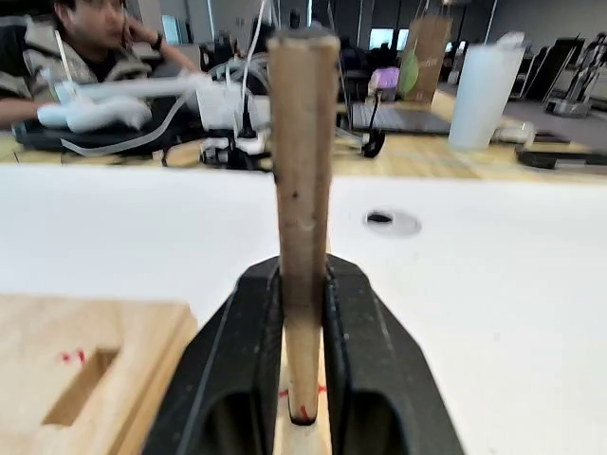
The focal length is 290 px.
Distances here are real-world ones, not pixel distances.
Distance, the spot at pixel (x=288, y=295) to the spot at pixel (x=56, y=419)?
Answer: The segment joining the spot at pixel (x=288, y=295) and the spot at pixel (x=56, y=419) has a length of 112 millimetres.
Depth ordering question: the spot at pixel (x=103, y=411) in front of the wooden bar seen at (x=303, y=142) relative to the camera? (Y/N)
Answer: N
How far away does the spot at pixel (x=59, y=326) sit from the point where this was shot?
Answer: Relative to the camera, the spot at pixel (x=59, y=326) sits at a depth of 146 millimetres.
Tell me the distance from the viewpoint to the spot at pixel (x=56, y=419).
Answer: The camera is separated from the spot at pixel (x=56, y=419) by 112 millimetres.
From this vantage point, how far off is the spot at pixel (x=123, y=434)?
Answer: The camera sees the spot at pixel (x=123, y=434) at a depth of 107 millimetres.
